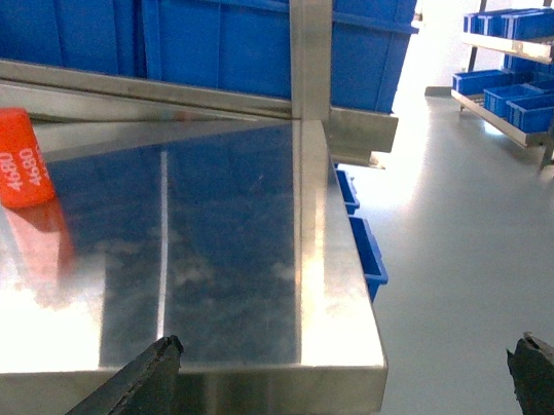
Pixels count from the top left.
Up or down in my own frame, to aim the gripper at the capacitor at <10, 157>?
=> Down
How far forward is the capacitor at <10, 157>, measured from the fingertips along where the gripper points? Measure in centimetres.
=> 28.6 cm
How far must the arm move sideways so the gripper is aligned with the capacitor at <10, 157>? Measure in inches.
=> Left: 11.1 in
